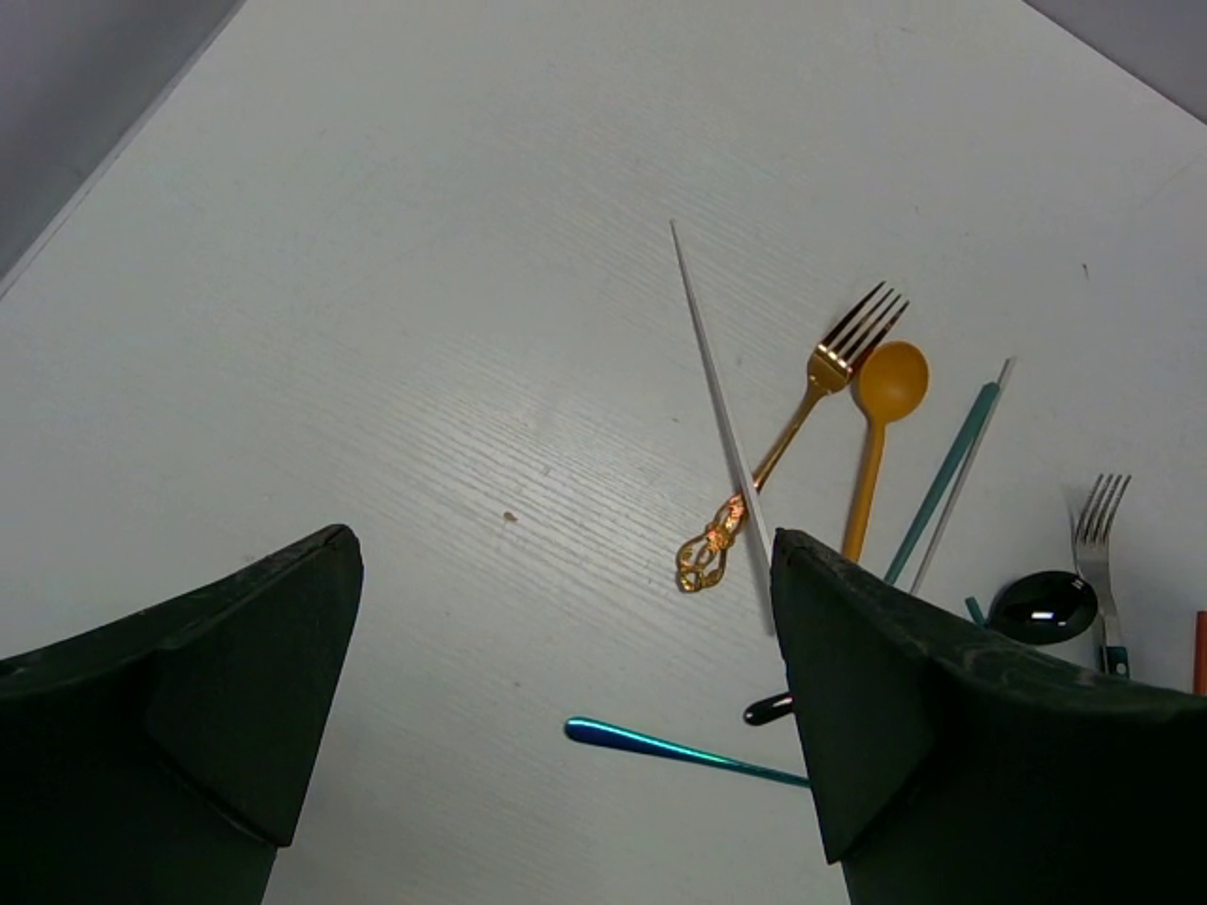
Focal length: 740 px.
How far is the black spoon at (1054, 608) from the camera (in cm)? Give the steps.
Actual span ≈ 5.3 cm
Opposite edges: (992, 608), (1096, 608)
Span in pixels = 1096 - 992 = 104 px
Depth = focal length · actual span / span in pixels = 740 · 5.3 / 104 = 37.7 cm
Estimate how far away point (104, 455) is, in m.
0.330
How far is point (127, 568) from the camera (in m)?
0.324
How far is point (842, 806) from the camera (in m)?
0.106
